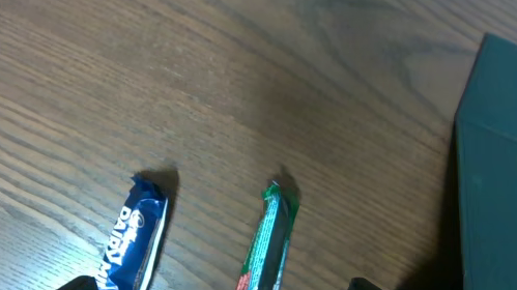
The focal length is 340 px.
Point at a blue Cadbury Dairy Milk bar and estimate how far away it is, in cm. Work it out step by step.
Location: (123, 277)
Edges: (102, 263), (149, 278)
Size in pixels = √((149 − 102)² + (278 − 263)²) = 49 px
Actual size ≈ 3.7 cm
Depth = focal length × actual size / size in pixels = 340 × 3.7 / 49 = 25.7 cm
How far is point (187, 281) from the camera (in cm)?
26.7
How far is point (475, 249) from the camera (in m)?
0.23
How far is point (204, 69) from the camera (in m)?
0.27
